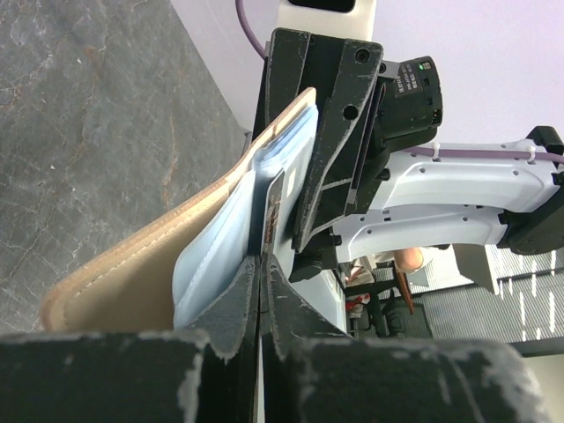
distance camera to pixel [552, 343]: 3.805 m.
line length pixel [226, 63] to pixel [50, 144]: 0.416 m.
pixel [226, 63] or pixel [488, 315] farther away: Pixel [488, 315].
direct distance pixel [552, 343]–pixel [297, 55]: 4.663 m.
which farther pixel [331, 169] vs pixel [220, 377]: Pixel [331, 169].
